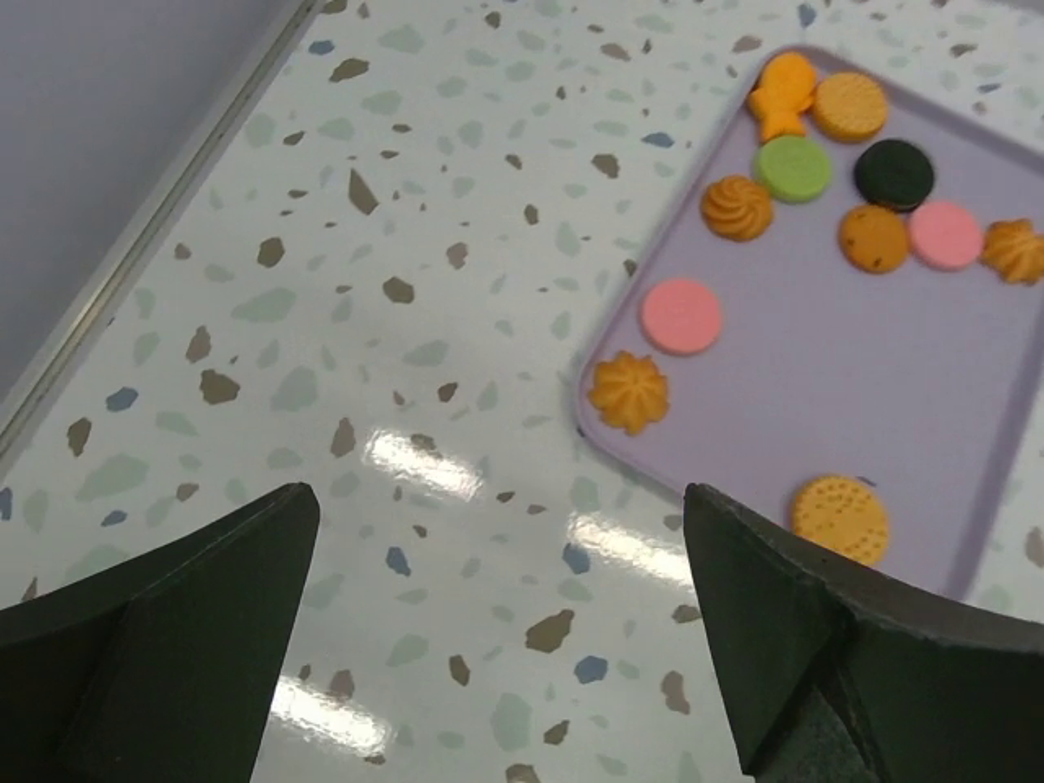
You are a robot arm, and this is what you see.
1. Based on the image, is the rosette more than 2 cm across?
yes
2. what's the camera-frame offset from the plain round biscuit at <840, 517> to the rosette at <630, 392> (left/right, up/down, forward/back)? Answer in centimeters.
10.1 cm to the left, 6.2 cm up, 1.7 cm forward
